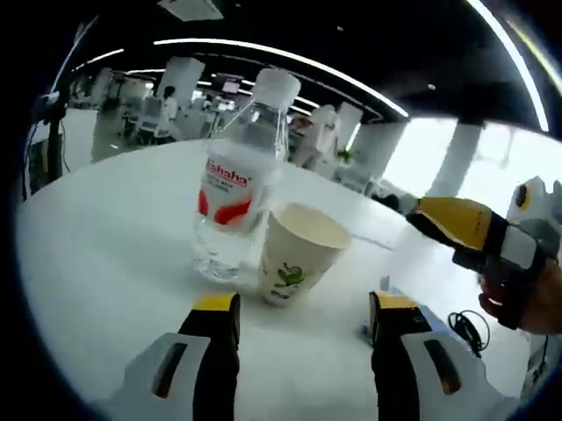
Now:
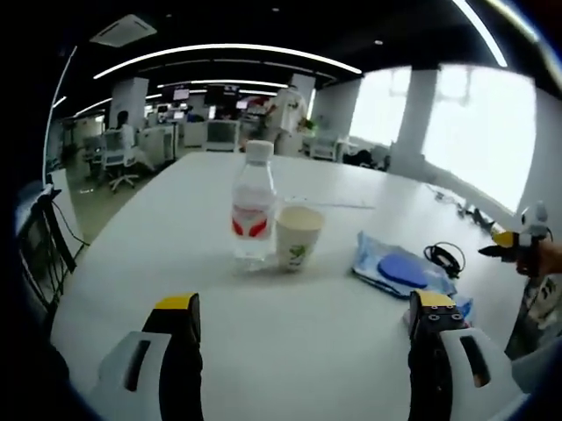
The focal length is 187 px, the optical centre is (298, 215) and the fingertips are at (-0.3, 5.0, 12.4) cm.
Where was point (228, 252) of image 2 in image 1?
[188, 241]
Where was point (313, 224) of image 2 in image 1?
[328, 238]
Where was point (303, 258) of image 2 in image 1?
[296, 290]
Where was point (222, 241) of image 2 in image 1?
[188, 227]
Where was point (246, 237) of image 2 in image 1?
[212, 222]
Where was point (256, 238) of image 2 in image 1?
[229, 229]
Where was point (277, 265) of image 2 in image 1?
[254, 286]
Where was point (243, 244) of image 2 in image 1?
[207, 233]
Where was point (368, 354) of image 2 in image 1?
out of view
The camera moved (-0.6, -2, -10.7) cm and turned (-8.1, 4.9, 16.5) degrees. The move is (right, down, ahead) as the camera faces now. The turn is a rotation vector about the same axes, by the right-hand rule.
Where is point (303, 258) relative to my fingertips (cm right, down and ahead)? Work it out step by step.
In image 1: (296, 290)
Lens distortion: small
Corrected for the turn = (296, 290) rotated by (8.1, -4.9, -16.5) degrees = (297, 261)
Disparity in x = 297 − 303 = -6 px, too small to triangulate
Depth by eye ≈ 26.8 cm
Right of the camera = (x − centre x) × depth / focal length = (303 − 298) × 26.8 / 187 = 0.7 cm
Down from the camera = (y − centre y) × depth / focal length = (258 − 215) × 26.8 / 187 = 6.2 cm
Offset = (right, down, depth) − fingertips = (0.7, 6.2, 26.8) − (-0.3, 5.0, 12.4) = (1.0, 1.2, 14.4) cm
Between the fingers? no
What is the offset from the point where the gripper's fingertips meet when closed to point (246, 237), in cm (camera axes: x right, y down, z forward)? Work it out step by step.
In image 1: (212, 222)
Lens distortion: small
Corrected for the turn = (212, 222) rotated by (8.1, -4.9, -16.5) degrees = (194, 223)
Disparity in x = 194 − 246 = -52 px
Pixels from centre = 194 − 298 = -104 px
Depth = (focal length × move right − pixels from centre × move ahead) / disparity = (187 × (-0.6) − (-104) × (-10.7)) / (-52) = (-112.2 − 1112.8) / (-52) = -1225 / (-52) = 23.6 cm
Right of the camera ≈ -6.8 cm
Down from the camera ≈ 2.8 cm
Offset = (right, down, depth) − fingertips = (-6.8, 2.8, 23.6) − (-0.3, 5.0, 12.4) = (-6.5, -2.2, 11.2) cm
Between the fingers? no
